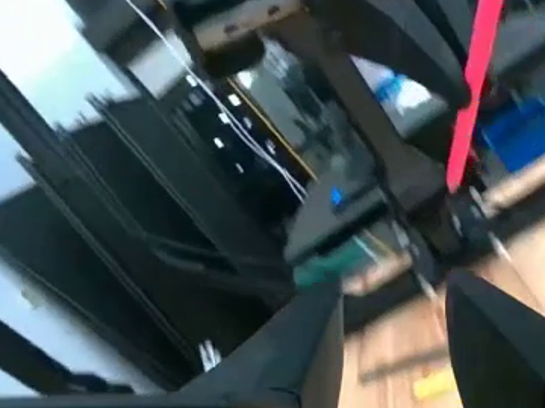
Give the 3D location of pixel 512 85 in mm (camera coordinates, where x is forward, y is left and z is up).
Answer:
(860, -449, 223)

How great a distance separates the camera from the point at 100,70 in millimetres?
3626

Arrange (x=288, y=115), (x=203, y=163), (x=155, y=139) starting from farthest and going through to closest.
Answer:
(x=288, y=115) > (x=203, y=163) > (x=155, y=139)

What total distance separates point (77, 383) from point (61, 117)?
109.65 inches

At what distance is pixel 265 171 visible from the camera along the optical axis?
11.969ft

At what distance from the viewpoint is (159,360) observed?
2997mm

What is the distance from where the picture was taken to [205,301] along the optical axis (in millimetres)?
709

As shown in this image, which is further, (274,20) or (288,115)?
(288,115)

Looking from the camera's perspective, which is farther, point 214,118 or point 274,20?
point 214,118

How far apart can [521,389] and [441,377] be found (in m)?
0.455

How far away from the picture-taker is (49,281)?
9.541 feet

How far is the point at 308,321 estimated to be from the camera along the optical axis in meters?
0.078

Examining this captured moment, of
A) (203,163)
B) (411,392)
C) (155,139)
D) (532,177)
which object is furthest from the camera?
(203,163)

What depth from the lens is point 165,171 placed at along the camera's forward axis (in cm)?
281.8

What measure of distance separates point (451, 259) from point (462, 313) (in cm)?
57.5

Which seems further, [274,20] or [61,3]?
[61,3]

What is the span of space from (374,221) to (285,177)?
2615mm

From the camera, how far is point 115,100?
280.5 centimetres

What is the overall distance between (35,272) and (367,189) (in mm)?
2441

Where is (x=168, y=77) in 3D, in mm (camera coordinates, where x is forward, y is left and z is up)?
(3608, 717, 897)

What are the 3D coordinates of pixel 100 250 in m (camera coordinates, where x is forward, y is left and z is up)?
(2.876, 0.935, -0.256)

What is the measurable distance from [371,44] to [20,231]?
10.011ft

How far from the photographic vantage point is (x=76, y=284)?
9.641 feet
